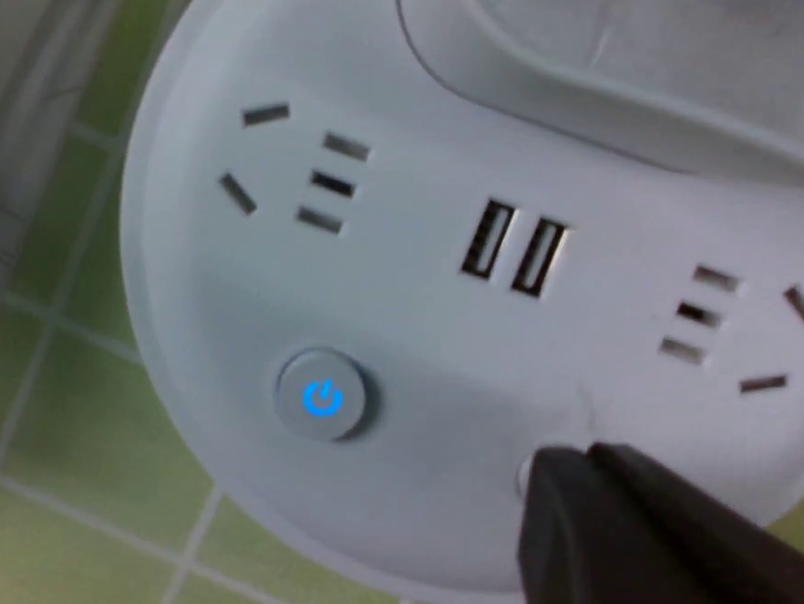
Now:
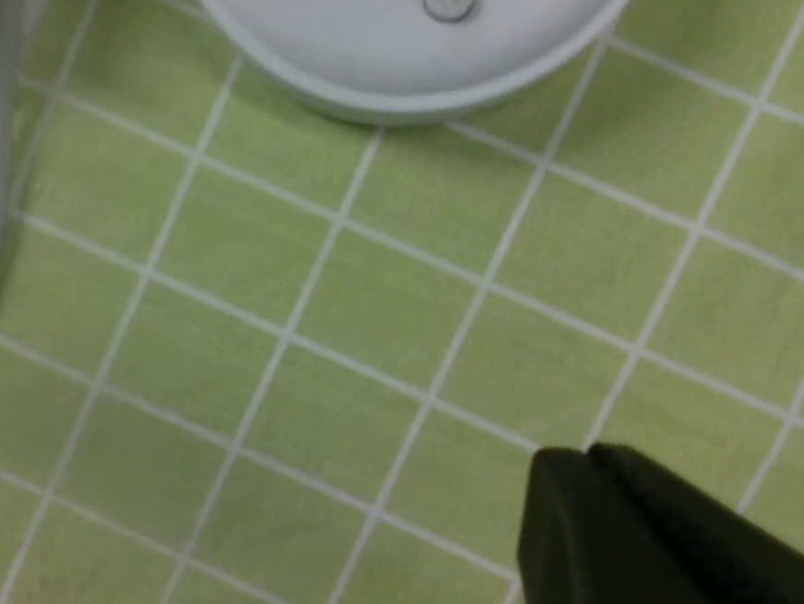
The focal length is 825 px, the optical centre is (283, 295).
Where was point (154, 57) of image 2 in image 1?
[124, 437]
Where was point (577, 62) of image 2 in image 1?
hidden
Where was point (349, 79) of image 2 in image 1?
[403, 568]
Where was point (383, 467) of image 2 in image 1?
out of view
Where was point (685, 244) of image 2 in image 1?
out of view
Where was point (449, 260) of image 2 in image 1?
out of view
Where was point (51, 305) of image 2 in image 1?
out of view
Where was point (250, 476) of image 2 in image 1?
out of view
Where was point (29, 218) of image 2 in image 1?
out of view
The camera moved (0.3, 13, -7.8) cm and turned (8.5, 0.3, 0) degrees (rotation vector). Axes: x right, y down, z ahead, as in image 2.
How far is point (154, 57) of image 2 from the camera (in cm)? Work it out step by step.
Match in image 1: (124, 437)
Lens distortion: small
With the camera's turn undone = (124, 437) rotated by (-8.5, -0.3, 0) degrees = (113, 568)
Disparity in y = 568 − 57 = 511 px
Pixels from centre = 568 − 295 = 273 px
Depth = (focal length × move down − pixels from centre × move ahead) / disparity = (825 × 13 − 273 × (-7.8)) / 511 = (10725 − (-2129.4)) / 511 = 12854.4 / 511 = 25.2 cm
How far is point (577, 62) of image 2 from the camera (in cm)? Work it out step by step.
Match in image 1: hidden, so can't triangulate
Estimated depth ≈ 24.4 cm
